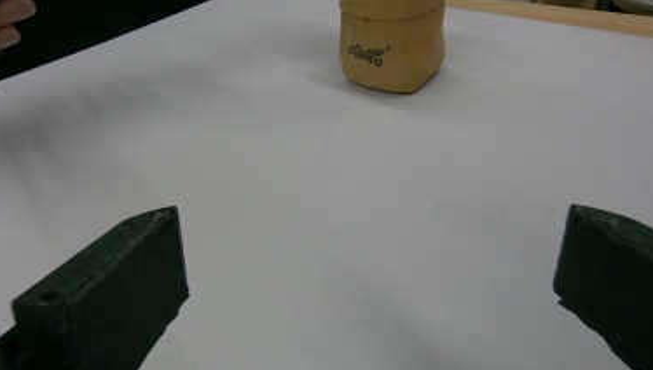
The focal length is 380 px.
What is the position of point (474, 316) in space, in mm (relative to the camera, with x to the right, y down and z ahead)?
(62, 55, 156)

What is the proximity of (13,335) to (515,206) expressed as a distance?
0.662ft

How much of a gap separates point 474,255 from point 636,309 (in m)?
0.117

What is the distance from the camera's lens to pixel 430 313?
16.1 cm

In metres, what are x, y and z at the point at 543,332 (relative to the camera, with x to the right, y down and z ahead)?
(0.086, 0.058, 0.146)

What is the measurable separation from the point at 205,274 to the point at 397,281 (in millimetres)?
99

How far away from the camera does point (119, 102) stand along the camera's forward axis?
381 millimetres

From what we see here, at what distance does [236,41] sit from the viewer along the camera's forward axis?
0.454 metres

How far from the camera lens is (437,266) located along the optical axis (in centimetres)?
17.8

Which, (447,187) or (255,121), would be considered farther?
(255,121)

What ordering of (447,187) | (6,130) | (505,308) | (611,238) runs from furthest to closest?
1. (6,130)
2. (447,187)
3. (505,308)
4. (611,238)

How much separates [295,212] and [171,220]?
0.138 metres

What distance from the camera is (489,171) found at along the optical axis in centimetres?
21.9

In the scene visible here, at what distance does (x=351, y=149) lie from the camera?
25.8 cm

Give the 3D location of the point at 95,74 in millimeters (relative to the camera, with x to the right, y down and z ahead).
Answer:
(-271, -130, 450)

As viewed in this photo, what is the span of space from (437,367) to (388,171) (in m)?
0.120

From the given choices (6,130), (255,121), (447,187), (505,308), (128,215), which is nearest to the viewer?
(505,308)

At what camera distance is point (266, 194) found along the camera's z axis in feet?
0.780

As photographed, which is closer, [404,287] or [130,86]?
[404,287]

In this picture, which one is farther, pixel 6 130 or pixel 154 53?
pixel 154 53

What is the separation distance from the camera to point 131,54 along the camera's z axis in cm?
47.7

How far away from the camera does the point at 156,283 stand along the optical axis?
7.9cm

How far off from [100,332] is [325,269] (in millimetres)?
131
